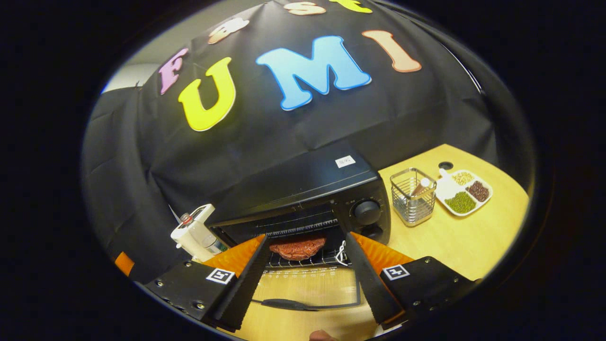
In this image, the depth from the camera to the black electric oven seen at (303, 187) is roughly 23.0 cm.
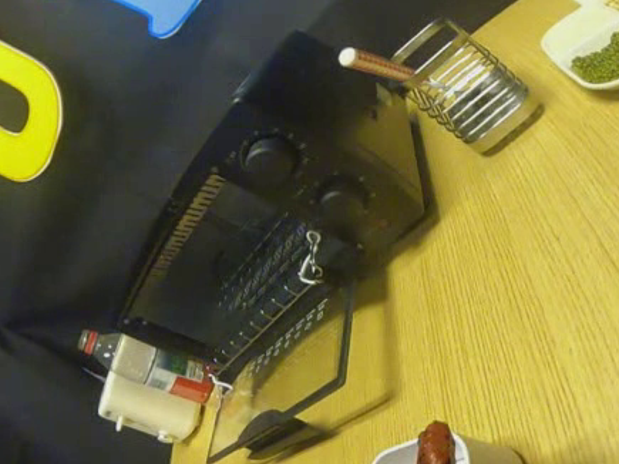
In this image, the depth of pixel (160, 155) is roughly 75.0 cm.
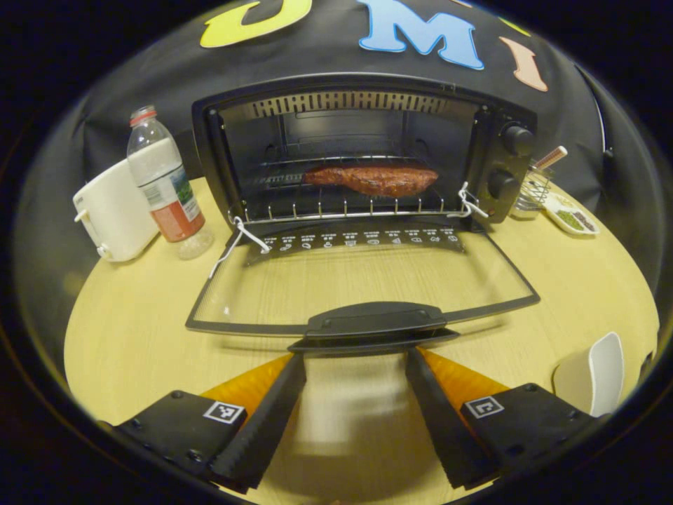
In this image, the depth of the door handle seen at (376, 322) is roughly 13.4 cm.
